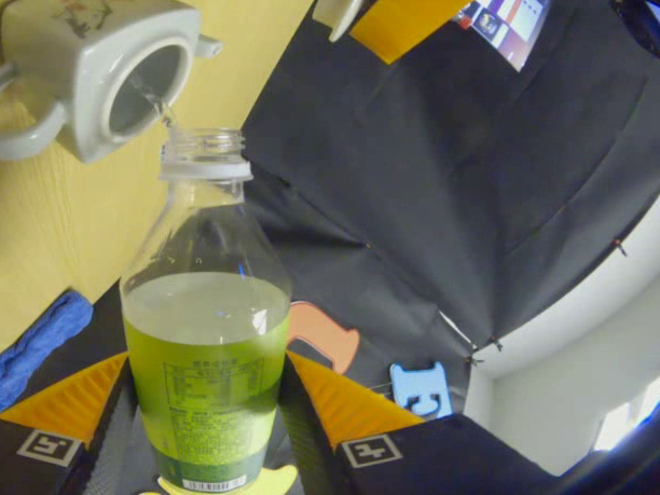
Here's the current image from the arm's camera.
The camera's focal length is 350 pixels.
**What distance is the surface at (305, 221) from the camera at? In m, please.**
1.121 m

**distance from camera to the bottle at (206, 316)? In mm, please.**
91 mm

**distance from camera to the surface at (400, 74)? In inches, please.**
38.3 in

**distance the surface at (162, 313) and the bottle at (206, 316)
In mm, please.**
13 mm

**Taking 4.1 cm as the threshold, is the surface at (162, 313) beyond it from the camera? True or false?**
true

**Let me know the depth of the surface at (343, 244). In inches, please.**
47.9 in

